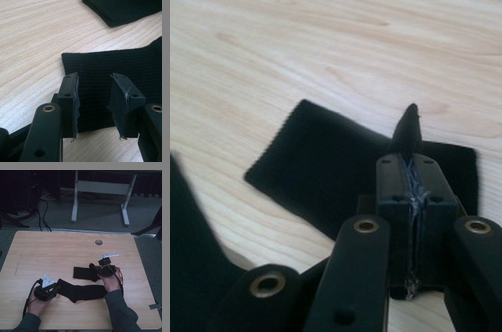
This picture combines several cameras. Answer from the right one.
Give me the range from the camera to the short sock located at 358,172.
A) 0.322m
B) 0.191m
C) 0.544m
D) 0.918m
B
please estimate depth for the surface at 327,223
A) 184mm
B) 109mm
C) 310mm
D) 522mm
A
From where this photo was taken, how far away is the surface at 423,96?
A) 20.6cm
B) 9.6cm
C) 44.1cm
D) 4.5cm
A
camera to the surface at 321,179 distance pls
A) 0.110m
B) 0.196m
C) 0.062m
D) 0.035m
B
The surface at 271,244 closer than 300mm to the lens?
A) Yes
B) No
A
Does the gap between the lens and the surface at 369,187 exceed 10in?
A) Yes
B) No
B
